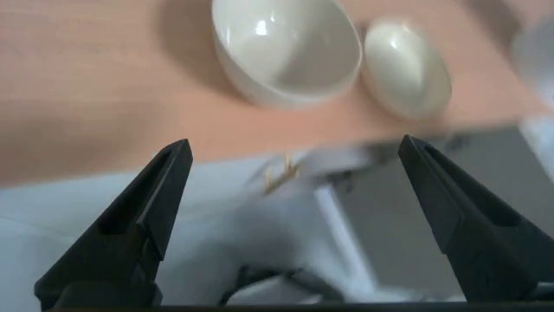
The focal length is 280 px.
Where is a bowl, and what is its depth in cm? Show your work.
Location: (404, 72)
Edge pixels: (366, 34), (442, 110)
Apparent size = √((442 - 366)² + (110 - 34)²) = 107 px
Actual size ≈ 14.0 cm
Depth = focal length · actual size / apparent size = 280 · 14.0 / 107 = 36.6 cm
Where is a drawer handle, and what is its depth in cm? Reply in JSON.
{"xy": [273, 183], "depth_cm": 45.3}
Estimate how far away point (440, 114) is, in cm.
37.4
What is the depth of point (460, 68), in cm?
44.0
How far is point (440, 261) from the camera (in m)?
0.725
